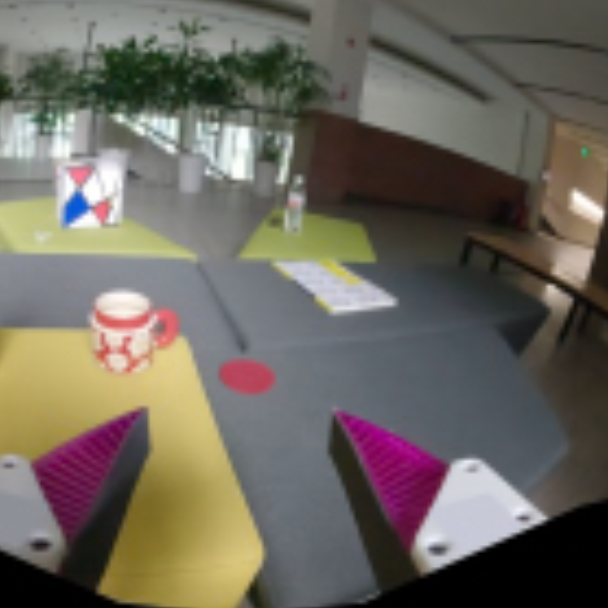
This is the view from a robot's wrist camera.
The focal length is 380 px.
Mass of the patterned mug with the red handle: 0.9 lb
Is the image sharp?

No, it is rather blurry and low in resolution.

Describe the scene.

A gripper with two magenta-lined fingers faces grey and yellow surfaces in a large indoor space. A patterned mug, a red disc, a printed sheet or booklet, a clear bottle and a colourful geometric item are set out on them. Leafy plants, a pillar and a wooden bench are in the background.

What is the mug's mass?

The mug's mass is 0.9 lb.

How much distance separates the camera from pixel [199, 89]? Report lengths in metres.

The camera's distance to pixel [199, 89] comes out to 3.57 m.

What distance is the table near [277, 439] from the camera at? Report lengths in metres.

The distance from the camera to the table near [277, 439] is 0.50 m.

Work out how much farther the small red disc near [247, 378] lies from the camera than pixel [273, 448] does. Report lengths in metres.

From the camera, the small red disc near [247, 378] is more distant than pixel [273, 448] by 0.13 m.

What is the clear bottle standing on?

A yellow-green surface

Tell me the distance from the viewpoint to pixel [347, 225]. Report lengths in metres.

The camera depth at pixel [347, 225] is 1.95 m.

